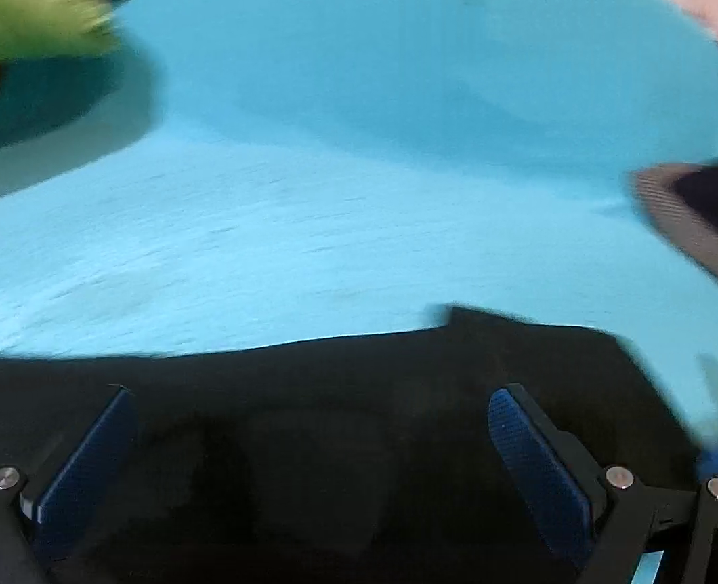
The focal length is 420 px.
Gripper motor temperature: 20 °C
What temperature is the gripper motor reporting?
20 °C
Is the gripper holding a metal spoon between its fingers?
No, there is no metal spoon between the gripper's fingers.
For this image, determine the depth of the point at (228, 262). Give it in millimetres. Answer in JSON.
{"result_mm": 287}
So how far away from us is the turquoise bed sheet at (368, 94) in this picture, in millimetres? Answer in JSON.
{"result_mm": 533}
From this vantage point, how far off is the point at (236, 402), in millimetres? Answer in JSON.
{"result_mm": 179}
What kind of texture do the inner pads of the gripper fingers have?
Fine ridged or bumpy texture
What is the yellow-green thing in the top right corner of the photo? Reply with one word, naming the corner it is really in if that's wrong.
Top-left
